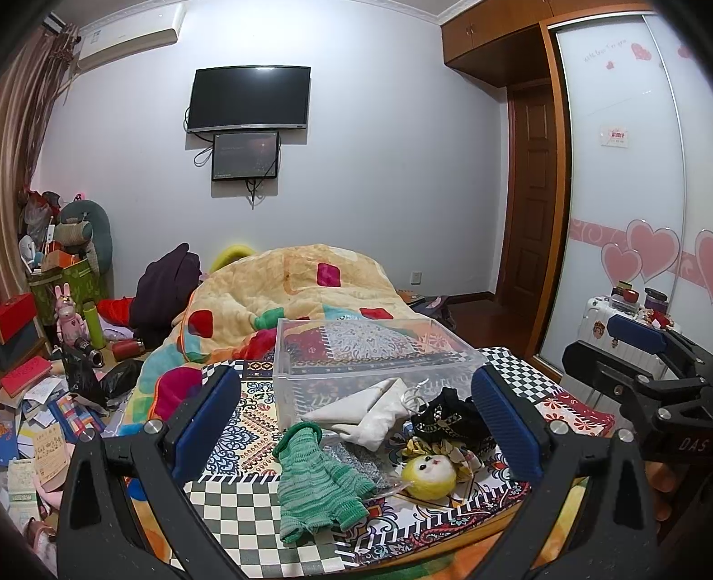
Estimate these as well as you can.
[request] Distance of the bin at pixel x=375, y=358 relative to the surface at x=554, y=366? Answer in feet. Leave out the unit.
[reply] 4.3
[request] If you measured straight from the surface at x=347, y=185 to the surface at x=546, y=290 with a ruler, what would you get? Answer in feet. Leave out the unit.
[reply] 4.4
[request] For this image, determine the depth of the bin at pixel x=375, y=358. Answer in feet. Leave out the unit.
[reply] 1.5
[request] Report the point-to-point distance between the surface at x=495, y=234 and the surface at x=275, y=83. Answer in feet. Leave out the unit.
[reply] 7.0
[request] Is it the surface at x=546, y=290 or the surface at x=347, y=185 that's farther from the camera?
[reply] surface at x=347, y=185
